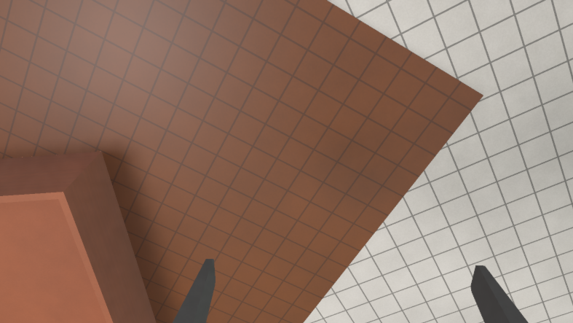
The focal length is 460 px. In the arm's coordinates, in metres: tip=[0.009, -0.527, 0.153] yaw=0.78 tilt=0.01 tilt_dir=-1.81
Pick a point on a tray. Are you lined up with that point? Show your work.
Tray: at (49, 265)
Going straight down, the gripper lands at: (333, 175)
Error right in the image ≈ -0.170 m
Error up in the image ≈ -0.064 m
Image right, in the arm's axes = (cos(yaw), sin(yaw)) = (cos(0.78), sin(0.78)) = (0.711, 0.703)
Image up, in the arm's axes = (-sin(yaw), cos(yaw)) = (-0.703, 0.711)
Move = error right × image right + error up × image up = -0.170 × (0.711, 0.703) + (-0.064) × (-0.703, 0.711) = (-0.076, -0.165) m
New position = tip + move = (0.009, -0.527) + (-0.076, -0.165) = (-0.067, -0.692) m
Length of the move = √((-0.076)² + (-0.165)²) = 0.182 m
Lined up (within 0.02 m)? 0.182 ≥ 0.02, so no
